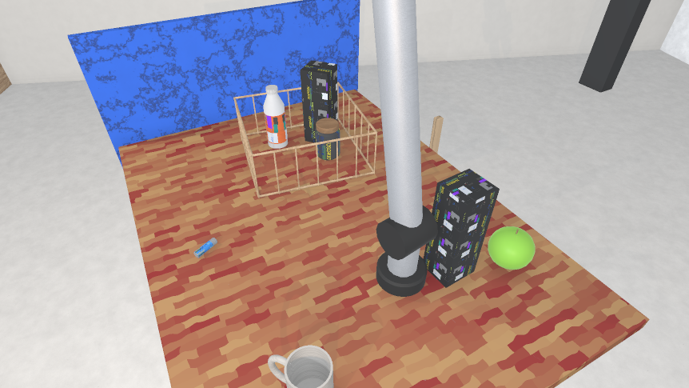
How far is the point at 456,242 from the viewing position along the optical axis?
2.265ft

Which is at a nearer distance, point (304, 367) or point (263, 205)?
point (304, 367)

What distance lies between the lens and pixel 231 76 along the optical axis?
1174mm

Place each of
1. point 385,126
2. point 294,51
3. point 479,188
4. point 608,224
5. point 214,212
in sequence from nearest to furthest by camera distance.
point 385,126, point 479,188, point 214,212, point 294,51, point 608,224

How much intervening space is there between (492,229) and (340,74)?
2.403ft

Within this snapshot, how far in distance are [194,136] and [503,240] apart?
0.865 m

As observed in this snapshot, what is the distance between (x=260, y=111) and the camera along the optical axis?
128.3 cm

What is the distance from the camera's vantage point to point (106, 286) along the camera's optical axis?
5.868 feet

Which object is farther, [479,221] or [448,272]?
[448,272]

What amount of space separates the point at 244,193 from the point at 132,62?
442mm

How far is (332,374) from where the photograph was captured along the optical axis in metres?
0.546

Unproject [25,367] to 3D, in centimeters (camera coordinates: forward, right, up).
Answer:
(150.4, -117.5, -63.8)

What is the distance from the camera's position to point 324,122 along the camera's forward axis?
3.432 ft

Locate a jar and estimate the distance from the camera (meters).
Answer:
(327, 133), 1.027 meters

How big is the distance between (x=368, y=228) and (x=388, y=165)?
286 millimetres

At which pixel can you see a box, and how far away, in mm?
(318, 95), 1049 mm

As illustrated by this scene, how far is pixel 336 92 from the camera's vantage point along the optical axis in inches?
42.98

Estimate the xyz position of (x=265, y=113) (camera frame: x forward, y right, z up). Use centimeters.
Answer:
(106.6, -20.3, 20.8)

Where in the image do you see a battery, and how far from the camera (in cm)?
[205, 247], 82.5 cm

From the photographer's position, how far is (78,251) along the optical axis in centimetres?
194.7
